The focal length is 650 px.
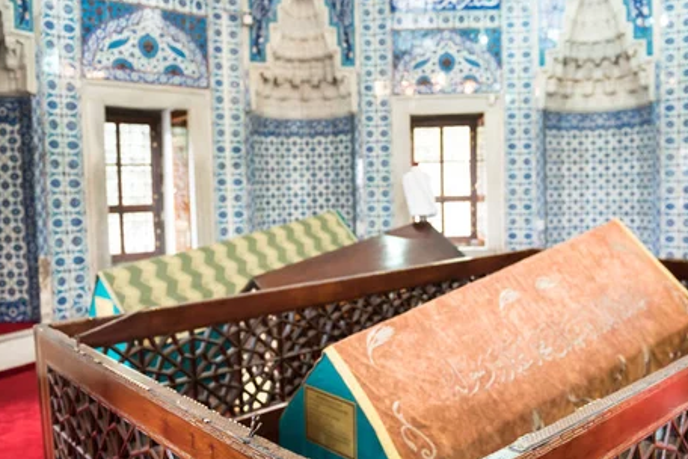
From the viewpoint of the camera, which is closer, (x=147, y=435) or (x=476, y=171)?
(x=147, y=435)

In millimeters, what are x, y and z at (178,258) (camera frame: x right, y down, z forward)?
(-1127, 201, 4519)

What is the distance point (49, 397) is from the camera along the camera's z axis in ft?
8.49

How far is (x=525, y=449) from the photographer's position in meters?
1.33

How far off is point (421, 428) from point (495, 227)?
596 centimetres

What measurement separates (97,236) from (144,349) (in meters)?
3.93

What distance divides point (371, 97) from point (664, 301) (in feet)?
16.5

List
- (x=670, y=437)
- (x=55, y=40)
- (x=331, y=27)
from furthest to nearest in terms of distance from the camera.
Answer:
1. (x=331, y=27)
2. (x=55, y=40)
3. (x=670, y=437)

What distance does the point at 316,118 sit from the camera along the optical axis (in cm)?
833

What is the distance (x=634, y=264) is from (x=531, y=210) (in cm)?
430

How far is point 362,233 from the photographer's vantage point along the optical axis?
7.96 m

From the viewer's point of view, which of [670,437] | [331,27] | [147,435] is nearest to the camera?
[147,435]

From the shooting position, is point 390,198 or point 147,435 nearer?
point 147,435

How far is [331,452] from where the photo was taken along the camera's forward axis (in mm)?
2259

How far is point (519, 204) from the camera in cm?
776

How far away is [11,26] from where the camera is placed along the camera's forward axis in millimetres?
5964

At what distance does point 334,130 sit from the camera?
8300mm

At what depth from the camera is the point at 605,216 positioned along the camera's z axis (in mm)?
8077

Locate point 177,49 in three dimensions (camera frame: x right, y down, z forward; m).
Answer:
(-1.76, -1.91, 6.96)

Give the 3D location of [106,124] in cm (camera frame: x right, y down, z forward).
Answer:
(-250, -111, 701)

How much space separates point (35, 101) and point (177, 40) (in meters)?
1.57

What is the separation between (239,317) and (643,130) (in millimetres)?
6393

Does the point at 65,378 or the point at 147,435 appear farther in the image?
the point at 65,378
